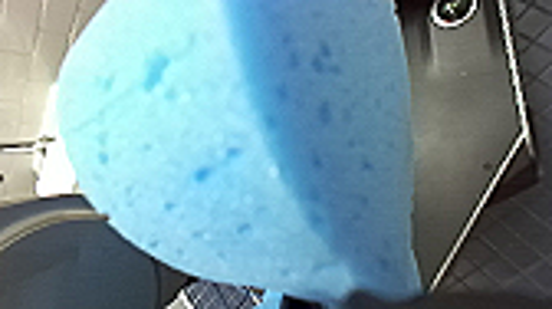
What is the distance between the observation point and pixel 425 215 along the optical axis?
41.5cm

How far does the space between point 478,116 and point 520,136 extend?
0.172ft

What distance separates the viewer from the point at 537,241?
0.61 m

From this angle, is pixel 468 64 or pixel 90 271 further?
pixel 468 64

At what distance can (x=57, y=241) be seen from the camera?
0.15 meters

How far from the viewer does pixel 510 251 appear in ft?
2.10

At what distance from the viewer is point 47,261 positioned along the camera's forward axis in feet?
0.47

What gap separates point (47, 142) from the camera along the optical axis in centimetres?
88.7

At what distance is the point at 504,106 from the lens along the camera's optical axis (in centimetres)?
36.6

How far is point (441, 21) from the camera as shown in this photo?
40.3 centimetres

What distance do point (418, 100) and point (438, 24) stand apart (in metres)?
0.11

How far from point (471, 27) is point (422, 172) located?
8.13 inches

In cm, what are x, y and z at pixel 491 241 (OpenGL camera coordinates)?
(51.4, -19.5, -65.6)

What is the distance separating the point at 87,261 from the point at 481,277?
827 mm

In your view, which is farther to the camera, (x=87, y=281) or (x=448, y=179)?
(x=448, y=179)

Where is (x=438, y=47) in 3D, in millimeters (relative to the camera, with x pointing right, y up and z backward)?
(243, 156, -407)

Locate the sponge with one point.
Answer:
[248, 149]

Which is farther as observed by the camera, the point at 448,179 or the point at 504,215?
the point at 504,215
